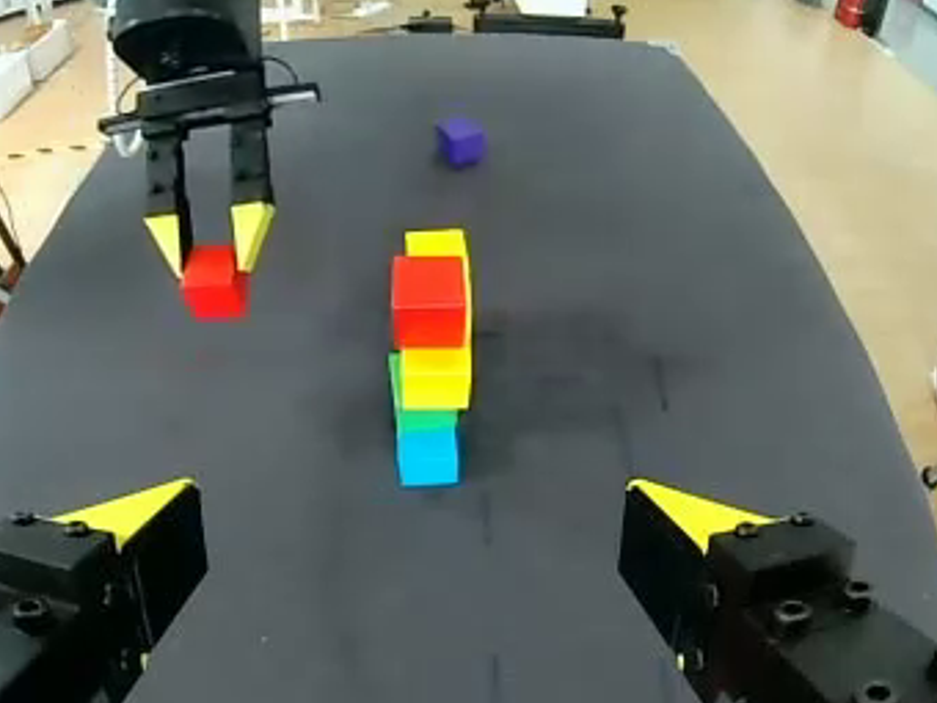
required jaw opening for the red cube near x=425, y=279 ... 2.9 cm
estimated depth of the purple cube near x=461, y=139 ... 48.4 cm
the red cube near x=425, y=279 compared to the blue cube near x=425, y=450, nearer ... the red cube
the blue cube near x=425, y=450 to the red cube near x=425, y=279 dist ... 9.8 cm
